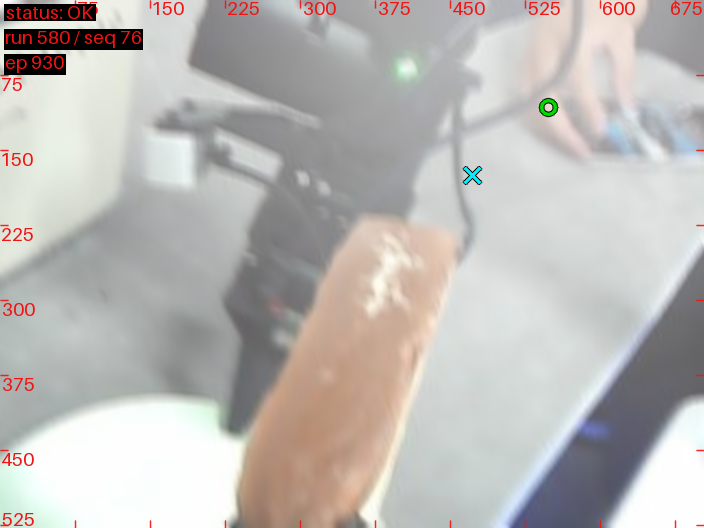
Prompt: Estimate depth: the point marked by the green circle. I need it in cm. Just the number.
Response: 80.4

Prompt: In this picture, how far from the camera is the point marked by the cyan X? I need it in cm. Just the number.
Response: 74.9

